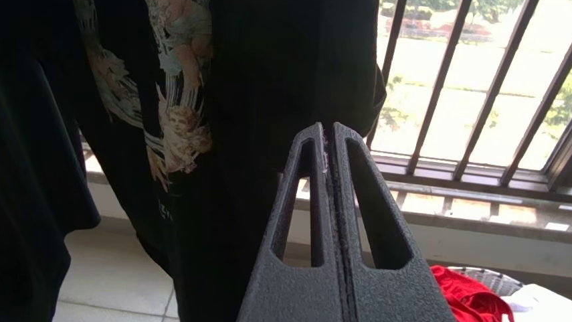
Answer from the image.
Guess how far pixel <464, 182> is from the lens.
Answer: ~4.0 feet
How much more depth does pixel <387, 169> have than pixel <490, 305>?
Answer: ~1.2 feet
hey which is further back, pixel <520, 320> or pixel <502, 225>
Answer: pixel <502, 225>
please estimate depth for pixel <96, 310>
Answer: ~4.2 feet
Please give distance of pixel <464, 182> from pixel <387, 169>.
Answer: ~0.7 feet
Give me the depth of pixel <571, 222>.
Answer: ~3.9 feet
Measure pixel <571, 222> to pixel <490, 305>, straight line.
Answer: ~1.7 feet
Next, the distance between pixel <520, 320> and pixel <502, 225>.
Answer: ~1.2 feet
